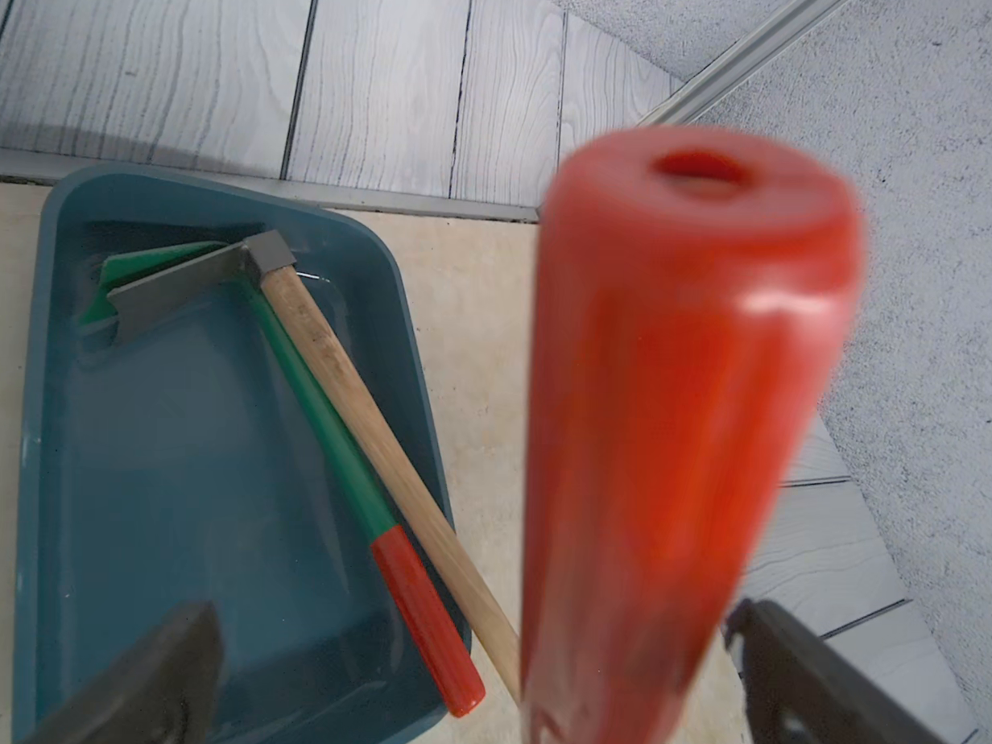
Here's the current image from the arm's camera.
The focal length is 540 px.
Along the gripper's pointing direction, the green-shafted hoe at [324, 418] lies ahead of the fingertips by 23.8 centimeters.
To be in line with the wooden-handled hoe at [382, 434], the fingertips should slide 5.4 centimeters left.
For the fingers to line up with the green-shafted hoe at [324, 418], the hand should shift 9.5 centimeters left.
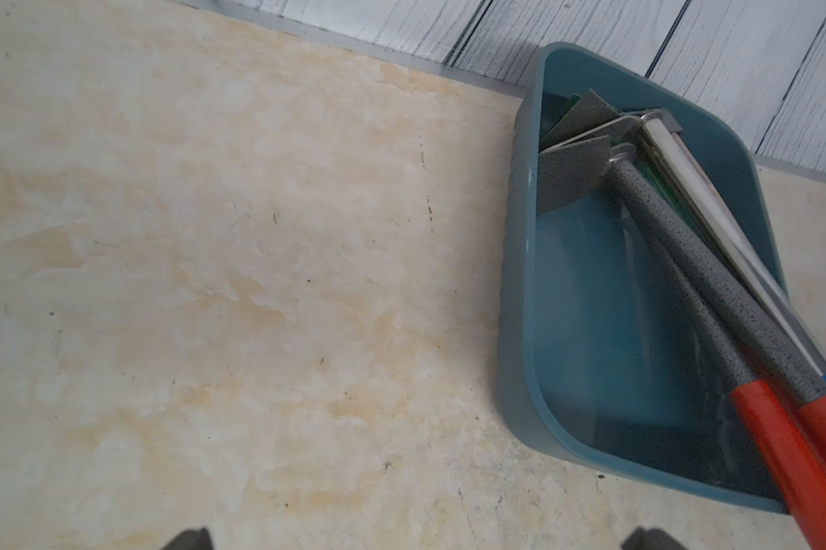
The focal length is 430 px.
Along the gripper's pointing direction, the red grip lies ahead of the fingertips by 12.4 centimeters.
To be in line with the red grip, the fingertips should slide 23.4 centimeters right.
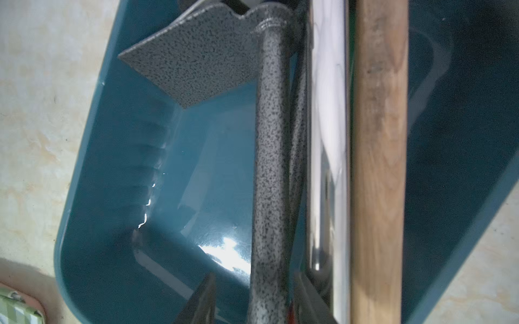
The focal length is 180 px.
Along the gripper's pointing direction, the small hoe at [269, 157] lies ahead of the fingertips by 2.9 centimeters.
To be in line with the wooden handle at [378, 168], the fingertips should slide 6.1 centimeters right.
